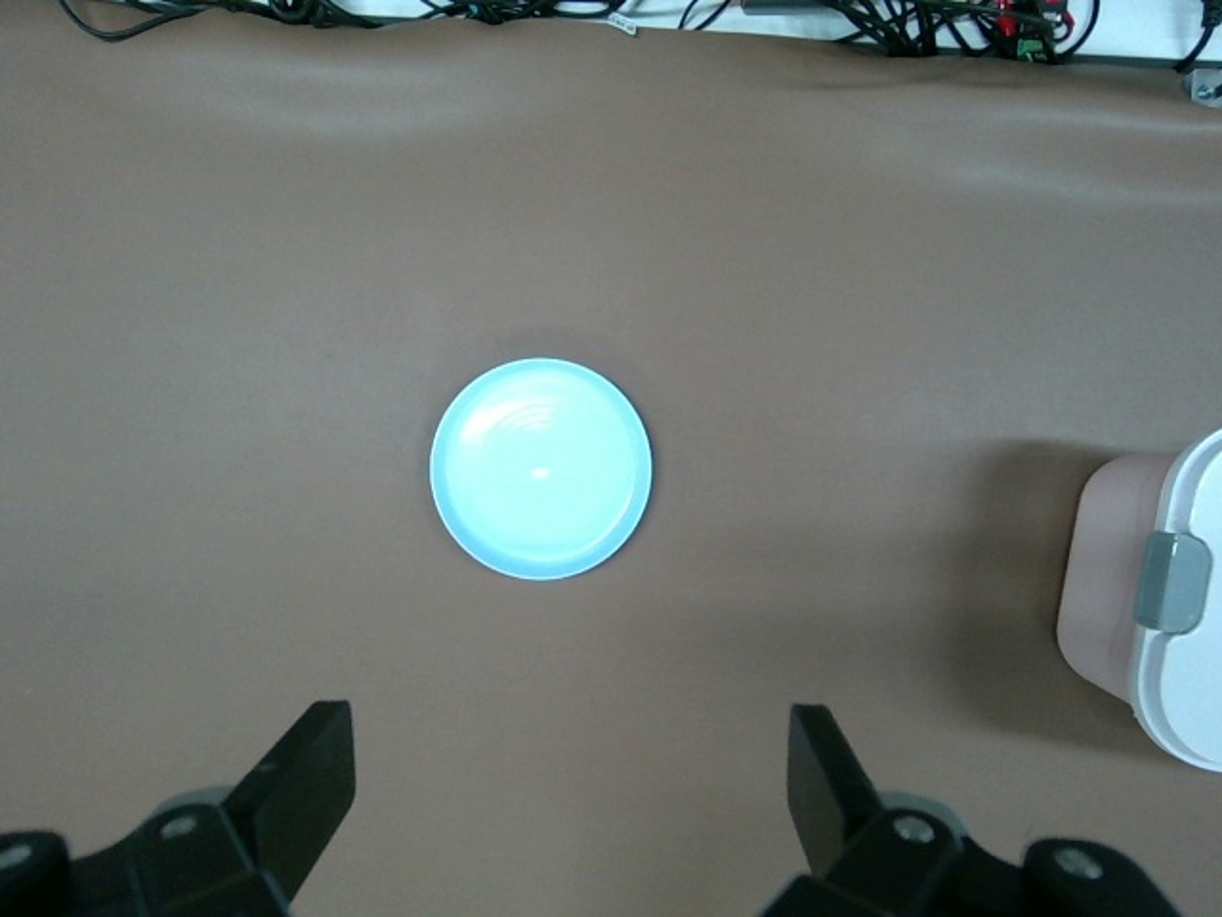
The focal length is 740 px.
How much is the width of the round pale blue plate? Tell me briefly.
About 7.3 inches across.
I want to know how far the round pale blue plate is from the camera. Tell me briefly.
Looks like 24.8 inches.
